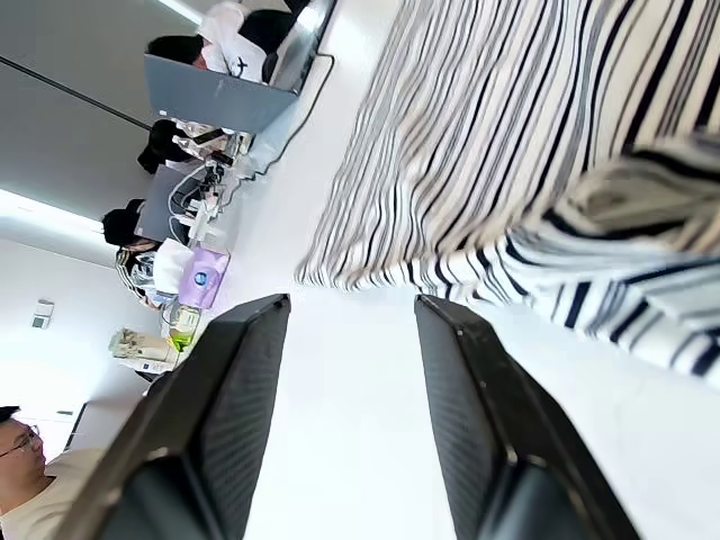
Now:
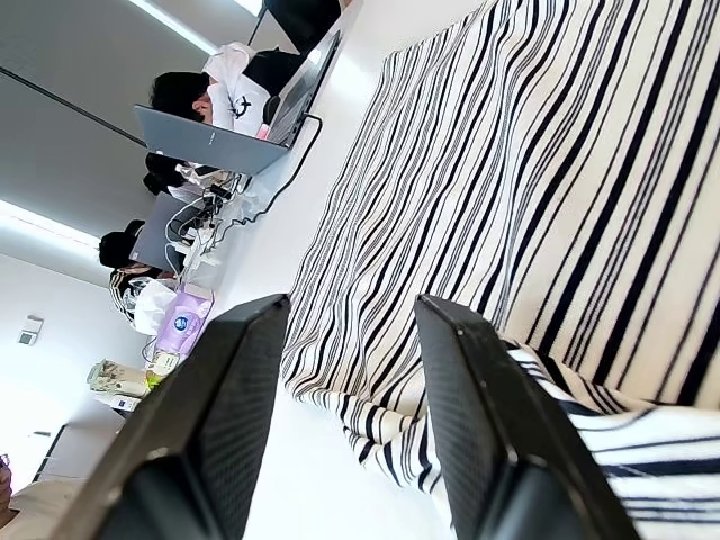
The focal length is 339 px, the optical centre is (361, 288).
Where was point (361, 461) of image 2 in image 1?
hidden
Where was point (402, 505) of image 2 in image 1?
hidden
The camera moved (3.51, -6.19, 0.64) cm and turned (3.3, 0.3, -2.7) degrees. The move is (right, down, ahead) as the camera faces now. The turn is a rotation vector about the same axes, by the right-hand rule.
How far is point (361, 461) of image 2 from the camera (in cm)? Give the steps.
Match in image 1: hidden, so can't triangulate
Depth by eye ≈ 16.3 cm
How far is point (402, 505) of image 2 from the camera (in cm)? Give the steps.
Match in image 1: hidden, so can't triangulate
Depth by eye ≈ 14.2 cm
